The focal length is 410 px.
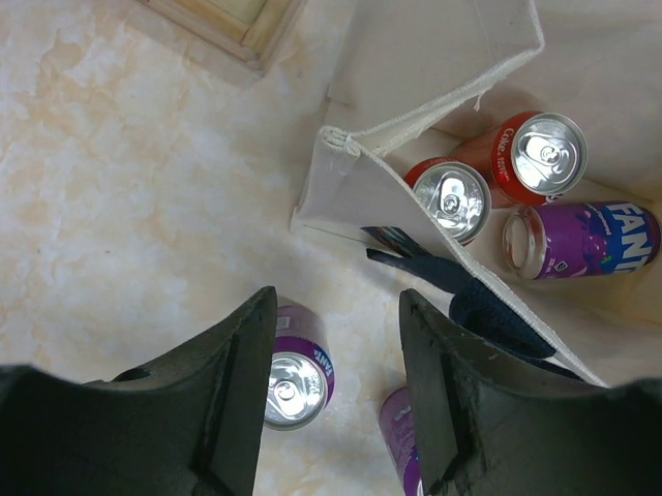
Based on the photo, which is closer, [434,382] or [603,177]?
[434,382]

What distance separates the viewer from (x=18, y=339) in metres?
0.352

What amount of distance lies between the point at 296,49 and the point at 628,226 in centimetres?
31.8

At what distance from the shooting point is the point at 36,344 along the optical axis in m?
0.354

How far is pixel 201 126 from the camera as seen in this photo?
35.5 cm

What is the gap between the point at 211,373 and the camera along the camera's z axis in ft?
0.254

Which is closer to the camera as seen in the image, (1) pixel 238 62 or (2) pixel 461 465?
(2) pixel 461 465

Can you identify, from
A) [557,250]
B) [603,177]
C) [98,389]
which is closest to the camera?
[98,389]

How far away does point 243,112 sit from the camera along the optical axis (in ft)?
1.174

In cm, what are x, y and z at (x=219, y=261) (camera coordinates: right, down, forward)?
(-10.5, 1.2, 36.4)

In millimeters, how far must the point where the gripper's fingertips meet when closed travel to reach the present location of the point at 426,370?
52

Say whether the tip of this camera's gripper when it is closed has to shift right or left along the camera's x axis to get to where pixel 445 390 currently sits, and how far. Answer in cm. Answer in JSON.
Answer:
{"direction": "right", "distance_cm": 2.2}

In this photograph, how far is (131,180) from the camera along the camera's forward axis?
0.353 metres

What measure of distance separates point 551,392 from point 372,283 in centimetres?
31.6

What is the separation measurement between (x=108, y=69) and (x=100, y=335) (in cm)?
23.3

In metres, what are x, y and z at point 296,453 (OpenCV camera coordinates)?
(-0.038, 0.193, 0.379)

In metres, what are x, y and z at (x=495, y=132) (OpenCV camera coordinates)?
(0.111, -0.080, 0.279)

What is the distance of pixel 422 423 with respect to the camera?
110 mm

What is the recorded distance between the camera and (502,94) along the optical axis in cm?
31.3

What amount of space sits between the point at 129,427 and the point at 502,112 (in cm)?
35.1

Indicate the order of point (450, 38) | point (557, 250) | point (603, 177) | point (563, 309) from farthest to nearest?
point (603, 177) → point (563, 309) → point (557, 250) → point (450, 38)

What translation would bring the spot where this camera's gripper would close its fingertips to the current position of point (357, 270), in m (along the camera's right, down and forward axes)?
(0.019, 0.001, 0.225)

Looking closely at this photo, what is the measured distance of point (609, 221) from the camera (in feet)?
1.064

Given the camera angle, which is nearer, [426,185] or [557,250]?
[426,185]

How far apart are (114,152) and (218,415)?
13.40 inches

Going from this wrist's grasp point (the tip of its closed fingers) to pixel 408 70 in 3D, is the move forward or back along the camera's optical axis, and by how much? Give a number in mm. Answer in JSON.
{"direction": "forward", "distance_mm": 61}

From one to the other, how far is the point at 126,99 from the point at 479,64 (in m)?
0.317
